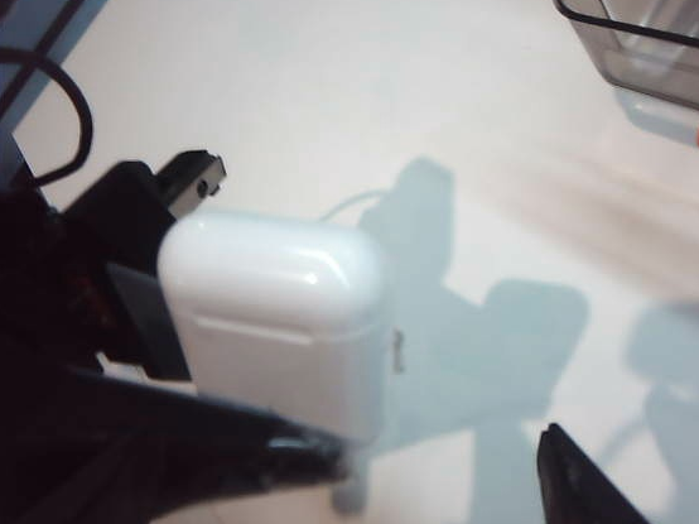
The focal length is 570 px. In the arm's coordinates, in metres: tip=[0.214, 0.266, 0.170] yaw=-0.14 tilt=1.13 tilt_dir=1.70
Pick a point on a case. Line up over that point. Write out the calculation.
Case: at (280, 293)
Where the gripper would land: (582, 503)
Error right in the picture ≈ -0.004 m
Error up in the picture ≈ 0.022 m
Picture right, in the arm's axes = (cos(yaw), sin(yaw)) = (cos(-0.14), sin(-0.14)) = (0.990, -0.140)
Picture up, in the arm's axes = (-sin(yaw), cos(yaw)) = (0.140, 0.990)
Move = error right × picture right + error up × picture up = -0.004 × (0.990, -0.140) + 0.022 × (0.140, 0.990) = (-0.001, 0.022) m
Goal = tip + move = (0.214, 0.266) + (-0.001, 0.022) = (0.213, 0.288) m
Length of the move = √((-0.001)² + 0.022²) = 0.022 m
Lined up before moving (within 0.02 m)? 0.022 ≥ 0.02, so no
